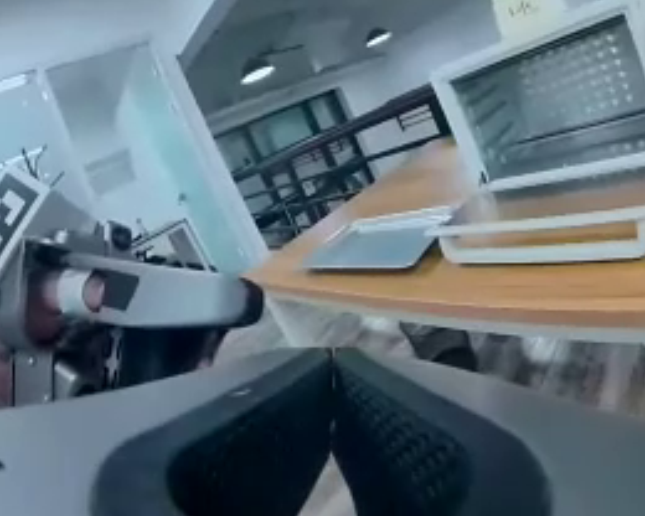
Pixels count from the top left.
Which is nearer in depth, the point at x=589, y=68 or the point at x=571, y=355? The point at x=589, y=68.
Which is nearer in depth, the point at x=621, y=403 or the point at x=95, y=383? The point at x=95, y=383.
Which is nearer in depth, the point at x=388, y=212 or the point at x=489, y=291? The point at x=489, y=291.
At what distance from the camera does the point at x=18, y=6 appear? Approximately 202.3 cm.
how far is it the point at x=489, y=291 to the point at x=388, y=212 Approximately 49.6 cm.
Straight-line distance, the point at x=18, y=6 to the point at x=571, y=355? Approximately 402.9 cm.
